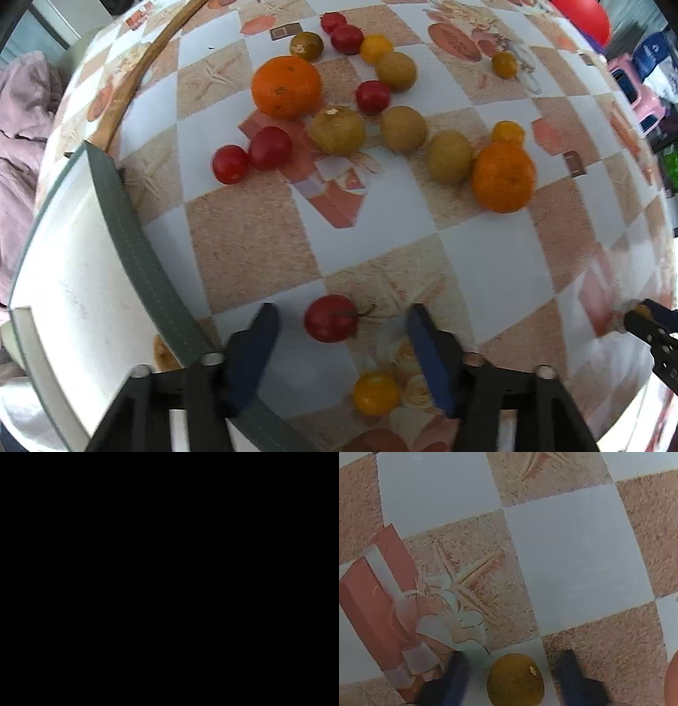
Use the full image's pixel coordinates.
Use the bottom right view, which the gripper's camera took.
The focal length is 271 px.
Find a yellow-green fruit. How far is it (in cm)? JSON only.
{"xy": [515, 690], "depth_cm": 10.6}
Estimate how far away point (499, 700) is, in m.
0.107
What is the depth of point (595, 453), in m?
0.131
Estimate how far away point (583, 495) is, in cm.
13.0
